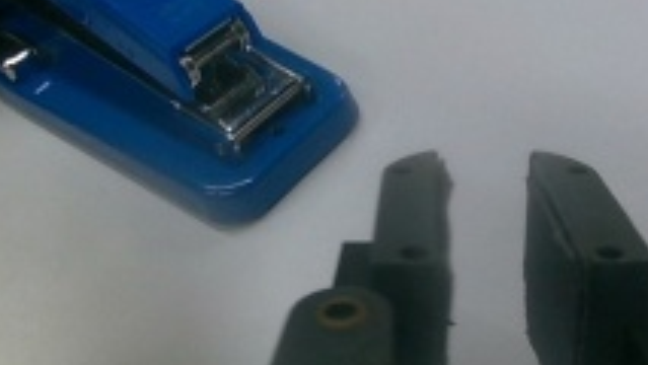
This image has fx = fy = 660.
**Tell me if pixel (x=421, y=147) is farther away than pixel (x=463, y=314). Answer yes or no.**
yes

**pixel (x=196, y=305) vs pixel (x=631, y=10), which is further away**
pixel (x=631, y=10)

**what depth is pixel (x=257, y=187) at
[cm] Roughly is fine.**
16 cm

